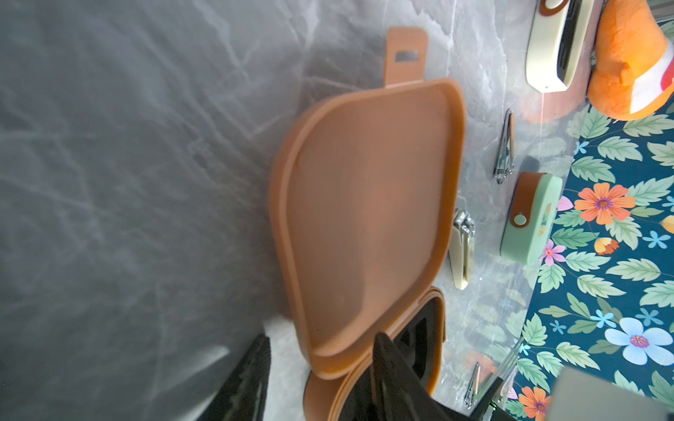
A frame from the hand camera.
[INFO] lateral correction for the small clipper at (x=506, y=145): right
[INFO] fingertip approach distance the mint green case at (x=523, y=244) (cm): 17.4
[INFO] L/R offset from the gripper to the mint green case (cm; count right as positive): 23.9
[INFO] the small clipper at (x=506, y=145) vert. offset from the gripper axis, wrist cam (cm; count down as positive): -4.1
[INFO] fingertips to the small clipper at (x=506, y=145) along approach axis (cm): 15.9
